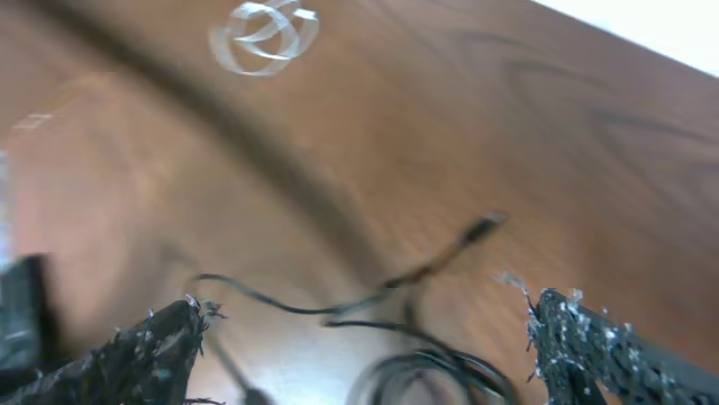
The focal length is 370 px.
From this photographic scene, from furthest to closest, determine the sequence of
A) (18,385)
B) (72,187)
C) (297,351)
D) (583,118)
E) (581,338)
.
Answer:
(72,187) > (18,385) > (583,118) > (297,351) > (581,338)

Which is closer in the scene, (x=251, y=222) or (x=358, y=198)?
(x=358, y=198)

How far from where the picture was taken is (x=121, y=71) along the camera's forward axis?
2.268ft

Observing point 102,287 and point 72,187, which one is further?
point 72,187

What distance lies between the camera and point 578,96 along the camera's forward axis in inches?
15.12

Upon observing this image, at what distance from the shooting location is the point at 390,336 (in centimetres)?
32.9

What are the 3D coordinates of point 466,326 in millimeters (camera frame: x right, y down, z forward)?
(96, 109, 315)

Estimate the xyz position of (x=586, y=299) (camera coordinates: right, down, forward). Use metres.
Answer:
(0.190, 0.081, 0.297)

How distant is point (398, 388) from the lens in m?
0.308

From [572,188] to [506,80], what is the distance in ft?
0.502

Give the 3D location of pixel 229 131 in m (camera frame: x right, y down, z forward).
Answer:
(-0.181, -0.100, 0.521)

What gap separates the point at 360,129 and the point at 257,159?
0.461ft

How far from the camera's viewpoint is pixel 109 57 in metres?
0.714

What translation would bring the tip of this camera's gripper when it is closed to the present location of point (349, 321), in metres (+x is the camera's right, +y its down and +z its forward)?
(-0.006, 0.079, 0.252)

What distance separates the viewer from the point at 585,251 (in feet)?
1.029

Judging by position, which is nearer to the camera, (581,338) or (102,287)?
(581,338)

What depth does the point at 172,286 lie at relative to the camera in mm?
427

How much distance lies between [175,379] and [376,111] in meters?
0.407

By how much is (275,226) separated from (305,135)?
128mm

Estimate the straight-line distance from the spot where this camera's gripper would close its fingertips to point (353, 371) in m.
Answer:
0.259

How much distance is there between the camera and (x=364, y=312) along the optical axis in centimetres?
34.6

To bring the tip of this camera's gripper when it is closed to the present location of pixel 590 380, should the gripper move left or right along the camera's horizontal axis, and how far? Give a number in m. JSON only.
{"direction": "right", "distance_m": 0.044}

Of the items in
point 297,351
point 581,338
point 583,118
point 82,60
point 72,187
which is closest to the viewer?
point 581,338

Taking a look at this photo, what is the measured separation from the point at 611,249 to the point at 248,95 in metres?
0.490

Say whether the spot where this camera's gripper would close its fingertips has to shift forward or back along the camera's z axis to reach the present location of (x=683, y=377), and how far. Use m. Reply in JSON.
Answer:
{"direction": "back", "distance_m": 0.039}

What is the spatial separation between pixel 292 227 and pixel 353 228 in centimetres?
7.3

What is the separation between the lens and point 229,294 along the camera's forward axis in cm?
39.9
